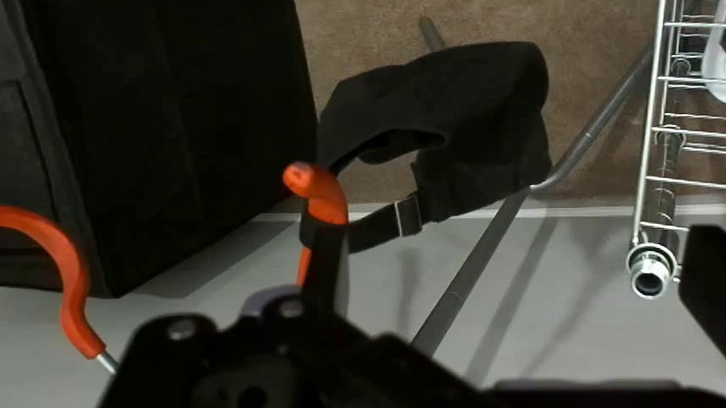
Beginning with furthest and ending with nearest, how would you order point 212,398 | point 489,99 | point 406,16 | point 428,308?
point 406,16 → point 428,308 → point 489,99 → point 212,398

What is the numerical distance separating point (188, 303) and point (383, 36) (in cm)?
75.3

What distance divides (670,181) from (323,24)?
4.169 feet

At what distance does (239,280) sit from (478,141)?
1.072m

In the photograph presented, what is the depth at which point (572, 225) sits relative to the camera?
1.253 m

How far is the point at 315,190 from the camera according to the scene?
279 mm

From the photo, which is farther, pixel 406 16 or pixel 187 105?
pixel 406 16

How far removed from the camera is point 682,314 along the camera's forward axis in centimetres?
87.6

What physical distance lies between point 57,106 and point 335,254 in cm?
100.8

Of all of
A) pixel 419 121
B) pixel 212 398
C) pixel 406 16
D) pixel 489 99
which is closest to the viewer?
pixel 212 398

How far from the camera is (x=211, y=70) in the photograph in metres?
1.298

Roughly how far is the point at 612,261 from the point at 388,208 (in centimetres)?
86.5

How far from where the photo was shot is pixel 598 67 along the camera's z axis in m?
1.286

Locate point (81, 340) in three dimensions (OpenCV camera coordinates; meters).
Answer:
(-0.188, 0.092, 0.431)

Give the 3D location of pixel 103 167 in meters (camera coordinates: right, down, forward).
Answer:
(-0.439, -0.062, 1.084)

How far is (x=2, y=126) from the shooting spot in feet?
3.716

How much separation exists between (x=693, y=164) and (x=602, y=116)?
0.947ft

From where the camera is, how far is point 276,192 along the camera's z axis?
148.9 cm

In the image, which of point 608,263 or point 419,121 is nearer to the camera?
point 419,121

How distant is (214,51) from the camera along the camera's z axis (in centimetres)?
130.8

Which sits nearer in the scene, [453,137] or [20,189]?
[453,137]

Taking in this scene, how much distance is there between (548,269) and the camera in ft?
3.584

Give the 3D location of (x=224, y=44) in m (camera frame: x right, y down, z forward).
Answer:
(-0.292, -0.340, 1.334)
